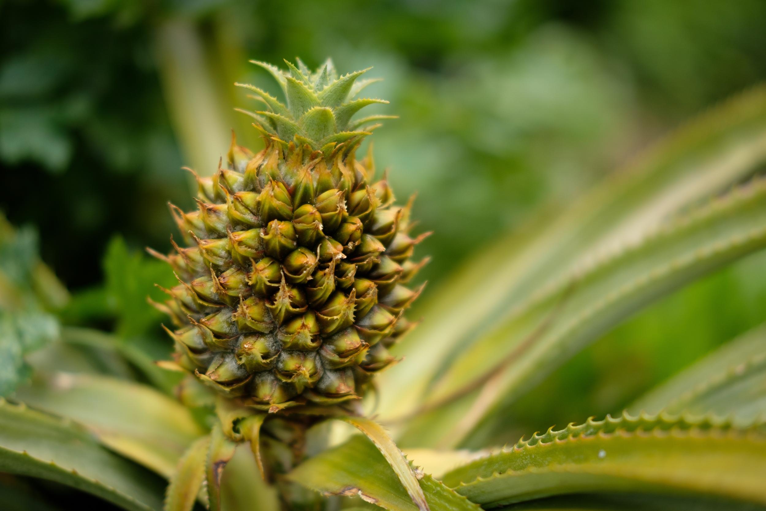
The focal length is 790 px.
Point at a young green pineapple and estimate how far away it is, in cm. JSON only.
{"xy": [295, 256], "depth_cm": 29.3}
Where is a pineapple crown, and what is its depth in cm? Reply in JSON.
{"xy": [315, 106], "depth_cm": 30.0}
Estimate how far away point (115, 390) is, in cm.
37.5
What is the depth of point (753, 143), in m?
0.435
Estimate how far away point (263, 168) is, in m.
0.305
